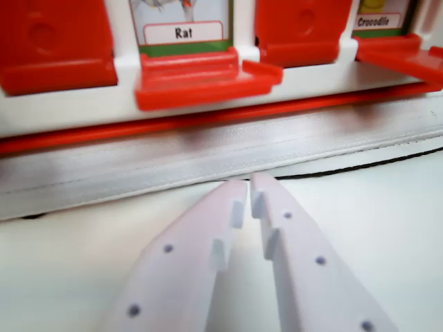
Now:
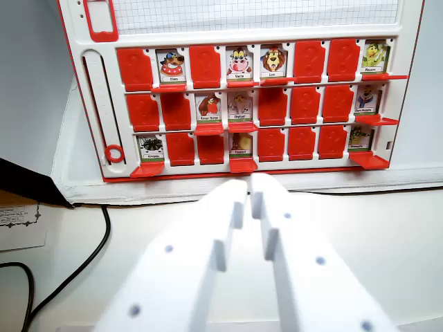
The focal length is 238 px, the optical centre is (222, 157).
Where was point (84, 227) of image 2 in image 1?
out of view
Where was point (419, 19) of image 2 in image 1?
out of view
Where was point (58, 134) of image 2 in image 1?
out of view
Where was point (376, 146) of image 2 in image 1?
[429, 22]
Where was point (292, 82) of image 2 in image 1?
out of view
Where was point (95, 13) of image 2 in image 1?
out of view
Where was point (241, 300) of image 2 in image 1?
out of view
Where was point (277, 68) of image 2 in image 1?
out of view
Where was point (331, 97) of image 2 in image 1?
out of view
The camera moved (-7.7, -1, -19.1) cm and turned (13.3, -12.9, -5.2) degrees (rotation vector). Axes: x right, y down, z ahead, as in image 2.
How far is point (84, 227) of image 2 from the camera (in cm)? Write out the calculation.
Same point in image 1: out of view, so can't triangulate
Estimated depth: about 26.3 cm
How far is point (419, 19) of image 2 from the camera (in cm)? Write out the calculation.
Same point in image 1: out of view, so can't triangulate
Estimated depth: about 21.1 cm
